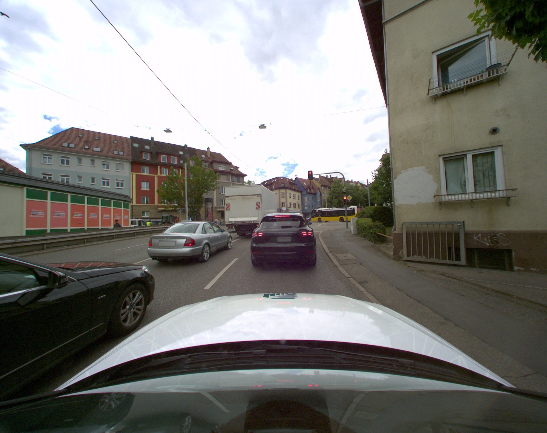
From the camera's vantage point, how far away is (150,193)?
44864mm

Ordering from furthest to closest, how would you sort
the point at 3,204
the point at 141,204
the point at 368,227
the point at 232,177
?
the point at 232,177, the point at 141,204, the point at 3,204, the point at 368,227

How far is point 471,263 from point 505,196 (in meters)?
1.86

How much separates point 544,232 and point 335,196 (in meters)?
60.5

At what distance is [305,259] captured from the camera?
19.0 feet

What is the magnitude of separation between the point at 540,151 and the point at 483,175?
40.3 inches

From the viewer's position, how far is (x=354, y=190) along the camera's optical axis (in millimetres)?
69271

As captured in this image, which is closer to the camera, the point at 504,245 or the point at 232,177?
the point at 504,245

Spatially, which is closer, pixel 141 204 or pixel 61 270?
pixel 61 270

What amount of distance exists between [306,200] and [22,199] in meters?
57.4

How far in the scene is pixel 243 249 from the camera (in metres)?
9.30

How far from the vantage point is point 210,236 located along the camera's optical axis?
24.5 ft

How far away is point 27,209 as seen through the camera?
11017mm

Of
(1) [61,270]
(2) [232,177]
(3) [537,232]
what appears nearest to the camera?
(1) [61,270]

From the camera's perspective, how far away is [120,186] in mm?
46506

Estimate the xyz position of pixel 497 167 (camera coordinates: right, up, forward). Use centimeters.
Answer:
(554, 118, 514)

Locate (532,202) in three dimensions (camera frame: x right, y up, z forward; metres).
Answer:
(5.95, 0.30, 4.77)

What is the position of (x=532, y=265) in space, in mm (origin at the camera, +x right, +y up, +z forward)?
(5857, -1139, 4697)

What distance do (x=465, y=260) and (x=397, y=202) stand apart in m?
2.27

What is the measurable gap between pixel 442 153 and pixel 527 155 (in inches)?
63.0

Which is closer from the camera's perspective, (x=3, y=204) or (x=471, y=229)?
(x=471, y=229)

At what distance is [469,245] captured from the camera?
17.4 feet

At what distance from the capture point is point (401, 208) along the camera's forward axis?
6.28 metres
